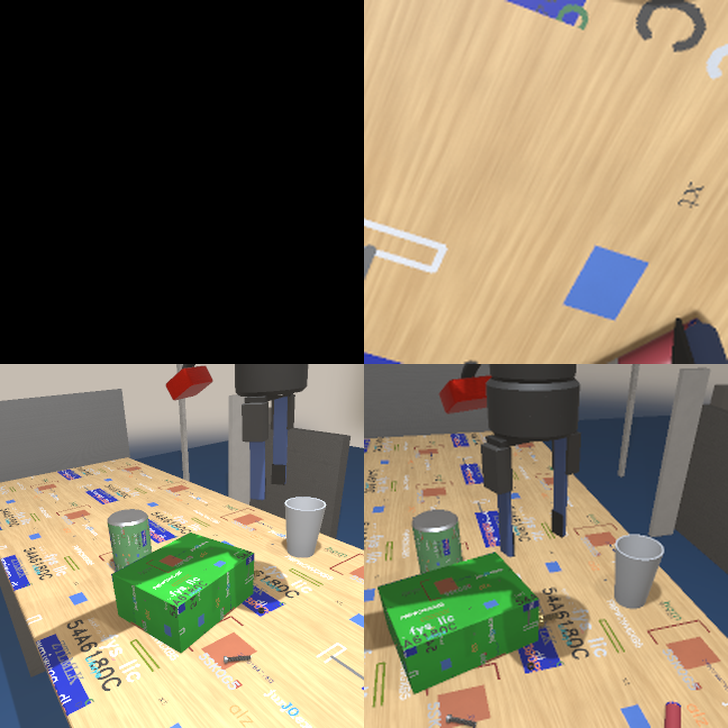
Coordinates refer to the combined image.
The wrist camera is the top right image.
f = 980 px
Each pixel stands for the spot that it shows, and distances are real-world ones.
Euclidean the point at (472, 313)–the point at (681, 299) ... 8.6 cm
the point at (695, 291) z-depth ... 40.4 cm
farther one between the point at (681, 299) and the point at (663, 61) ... the point at (681, 299)
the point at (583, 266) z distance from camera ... 39.4 cm
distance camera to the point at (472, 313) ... 40.3 cm
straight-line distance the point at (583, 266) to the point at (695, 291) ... 4.8 cm
